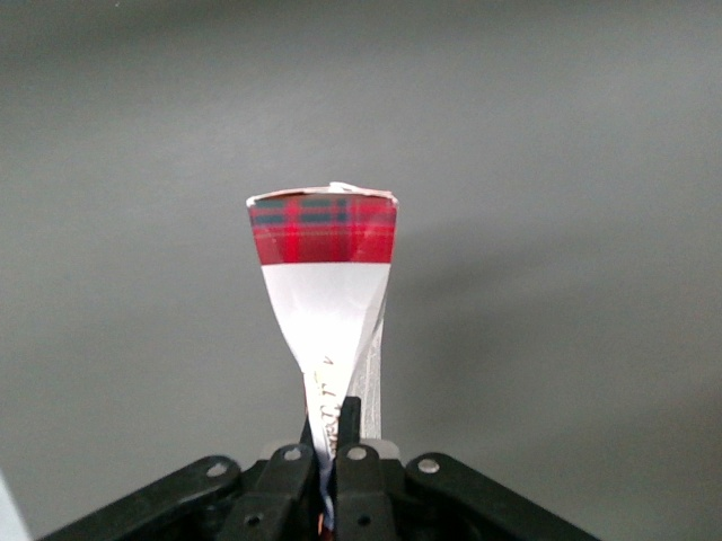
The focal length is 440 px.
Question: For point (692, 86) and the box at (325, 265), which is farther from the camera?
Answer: point (692, 86)

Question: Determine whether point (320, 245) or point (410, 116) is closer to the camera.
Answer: point (320, 245)

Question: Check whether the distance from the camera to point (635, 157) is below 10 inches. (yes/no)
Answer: no

